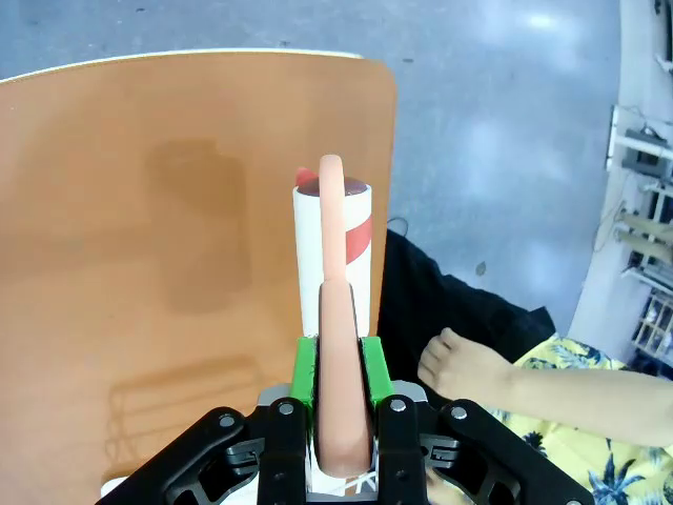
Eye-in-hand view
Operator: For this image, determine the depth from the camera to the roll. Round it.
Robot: 0.16 meters
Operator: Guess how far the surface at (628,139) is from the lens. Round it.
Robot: 2.34 meters
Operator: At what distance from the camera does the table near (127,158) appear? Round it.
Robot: 0.23 meters
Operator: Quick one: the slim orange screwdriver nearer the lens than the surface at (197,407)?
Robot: I can't spot any slim orange screwdriver.
